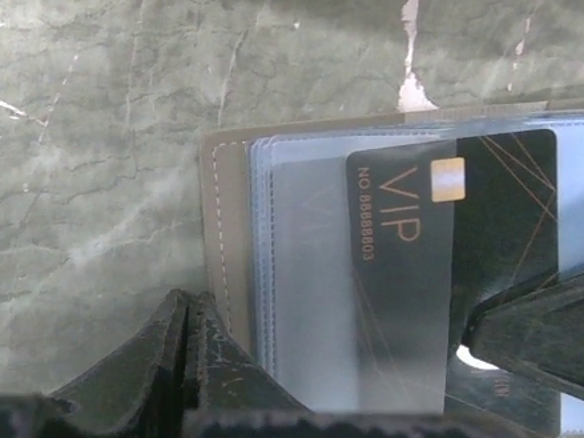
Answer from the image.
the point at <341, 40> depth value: 153 millimetres.
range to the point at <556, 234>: 165 millimetres.
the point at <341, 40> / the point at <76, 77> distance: 68 millimetres.
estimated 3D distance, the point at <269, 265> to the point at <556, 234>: 78 millimetres.
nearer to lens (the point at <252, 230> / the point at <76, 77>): The point at <76, 77>.
